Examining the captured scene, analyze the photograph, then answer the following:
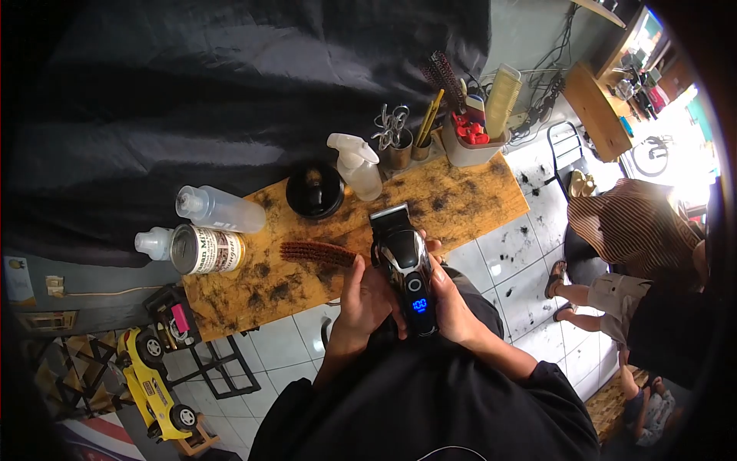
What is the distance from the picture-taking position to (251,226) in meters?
0.434

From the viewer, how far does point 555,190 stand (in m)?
1.097

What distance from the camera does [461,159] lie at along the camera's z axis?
358mm

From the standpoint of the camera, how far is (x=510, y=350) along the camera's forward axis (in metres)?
0.260

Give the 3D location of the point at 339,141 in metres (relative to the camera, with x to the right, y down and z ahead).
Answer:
(-0.025, -0.098, 0.230)

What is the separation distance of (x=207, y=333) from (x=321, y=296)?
31.9cm

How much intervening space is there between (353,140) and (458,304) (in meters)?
0.201

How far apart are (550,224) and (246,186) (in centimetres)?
157.4

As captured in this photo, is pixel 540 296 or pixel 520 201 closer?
pixel 520 201

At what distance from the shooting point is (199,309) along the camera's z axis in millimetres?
441

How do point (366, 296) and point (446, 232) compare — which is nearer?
point (366, 296)

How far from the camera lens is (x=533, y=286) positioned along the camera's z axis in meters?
1.130

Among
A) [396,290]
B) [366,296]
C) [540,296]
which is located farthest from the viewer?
[540,296]

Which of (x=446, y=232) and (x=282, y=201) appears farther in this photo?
(x=282, y=201)

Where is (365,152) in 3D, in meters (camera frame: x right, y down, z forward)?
(0.001, -0.089, 0.239)

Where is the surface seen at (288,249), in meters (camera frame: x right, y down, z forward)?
(-0.128, 0.022, 0.386)

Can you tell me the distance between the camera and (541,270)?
44.20 inches

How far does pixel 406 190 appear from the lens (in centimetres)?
40.7

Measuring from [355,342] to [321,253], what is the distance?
0.500 ft

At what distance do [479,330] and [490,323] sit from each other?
0.645 feet

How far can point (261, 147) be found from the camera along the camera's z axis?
0.300 metres

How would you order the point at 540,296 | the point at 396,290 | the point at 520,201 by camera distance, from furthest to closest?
the point at 540,296, the point at 520,201, the point at 396,290

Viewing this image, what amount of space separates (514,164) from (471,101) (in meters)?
1.312
